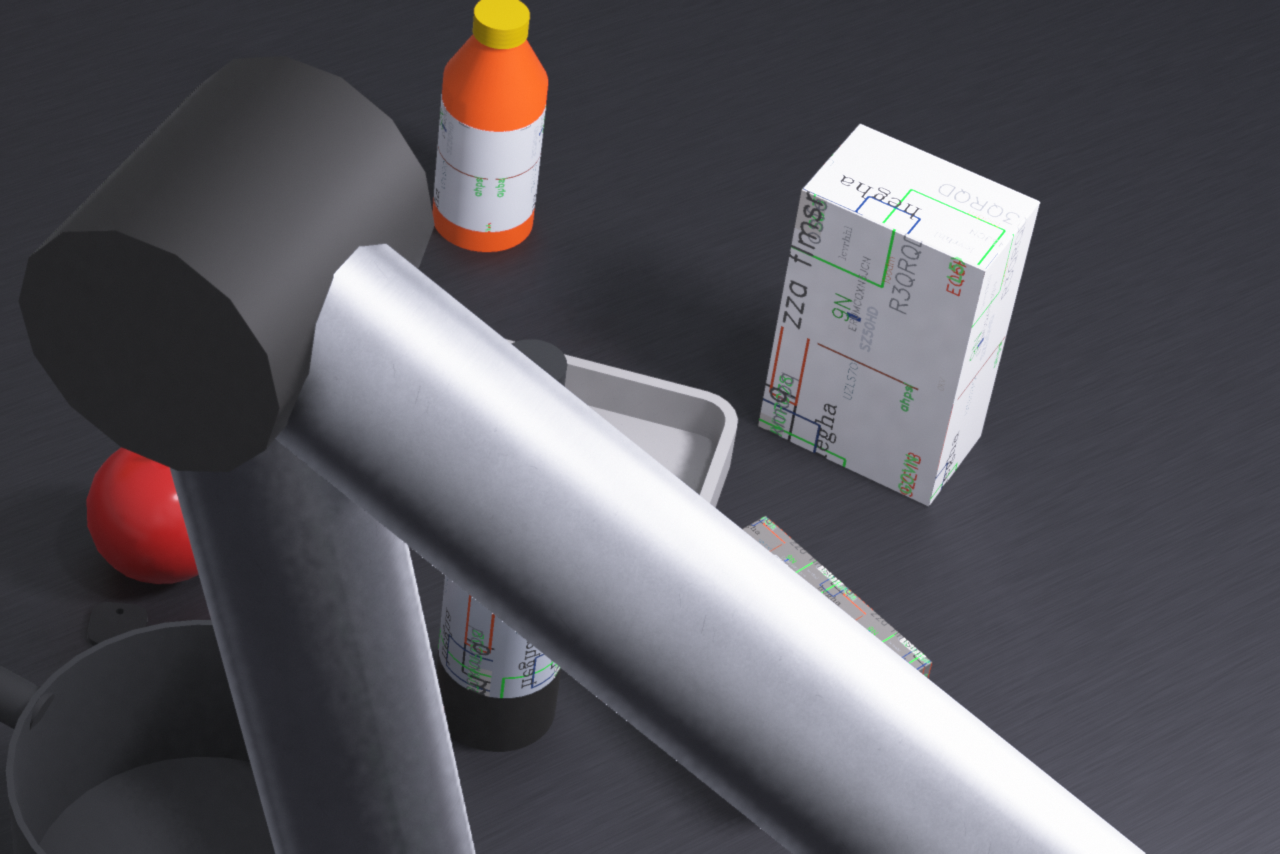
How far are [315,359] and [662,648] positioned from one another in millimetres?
128

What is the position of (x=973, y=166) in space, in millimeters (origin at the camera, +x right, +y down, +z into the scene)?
(199, -156, 1898)

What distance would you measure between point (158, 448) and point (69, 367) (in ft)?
0.114

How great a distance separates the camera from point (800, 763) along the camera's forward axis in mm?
902

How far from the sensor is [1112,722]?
1591 millimetres

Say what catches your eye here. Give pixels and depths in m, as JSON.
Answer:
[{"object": "bottle", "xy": [490, 133], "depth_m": 1.736}]

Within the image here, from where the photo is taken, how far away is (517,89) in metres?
1.725

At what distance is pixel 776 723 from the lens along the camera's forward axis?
2.958 ft

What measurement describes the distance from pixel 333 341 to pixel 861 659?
0.579 feet

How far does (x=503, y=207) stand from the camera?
1.775 m

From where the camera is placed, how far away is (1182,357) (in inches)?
70.64

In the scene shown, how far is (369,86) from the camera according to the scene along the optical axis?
74.46 inches

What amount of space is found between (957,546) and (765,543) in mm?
157

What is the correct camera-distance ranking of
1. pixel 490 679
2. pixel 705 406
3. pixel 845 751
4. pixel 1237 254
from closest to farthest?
pixel 845 751 → pixel 490 679 → pixel 705 406 → pixel 1237 254

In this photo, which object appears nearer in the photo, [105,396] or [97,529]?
[105,396]

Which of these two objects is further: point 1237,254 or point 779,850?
point 1237,254

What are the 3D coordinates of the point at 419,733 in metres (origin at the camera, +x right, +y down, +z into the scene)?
(-0.071, 0.099, 1.024)

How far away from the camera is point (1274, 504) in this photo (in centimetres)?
171.7
